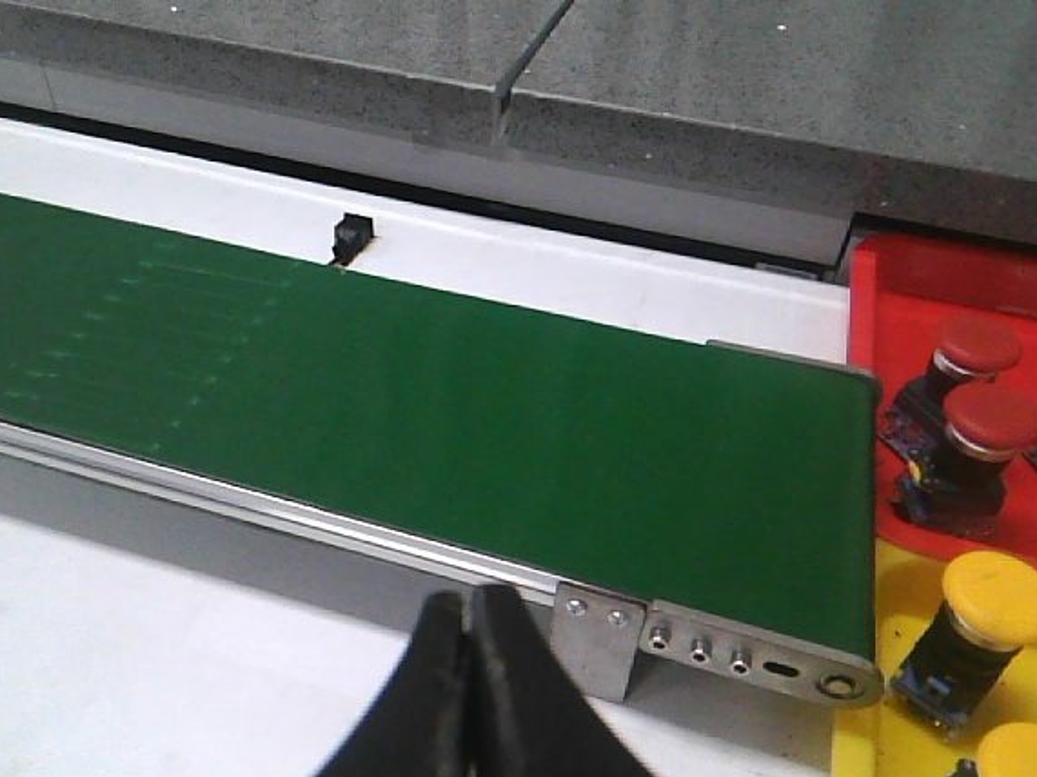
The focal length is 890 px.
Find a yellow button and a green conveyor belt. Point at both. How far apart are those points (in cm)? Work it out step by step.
Yellow button: pixel (994, 590), depth ~ 31.5 cm
Green conveyor belt: pixel (696, 476), depth ~ 36.1 cm
Difference in the image plane ~ 9.9 cm
Depth difference = 36.1 - 31.5 = 4.6 cm
Total distance = sqrt(difference in the image plane**2 + depth difference**2) = sqrt(9.9**2 + 4.6**2) = 10.9 cm
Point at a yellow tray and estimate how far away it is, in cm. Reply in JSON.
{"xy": [890, 757], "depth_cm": 34.9}
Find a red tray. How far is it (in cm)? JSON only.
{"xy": [910, 282], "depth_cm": 55.0}
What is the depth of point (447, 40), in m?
0.596
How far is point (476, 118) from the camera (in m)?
0.563
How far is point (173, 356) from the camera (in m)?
0.409
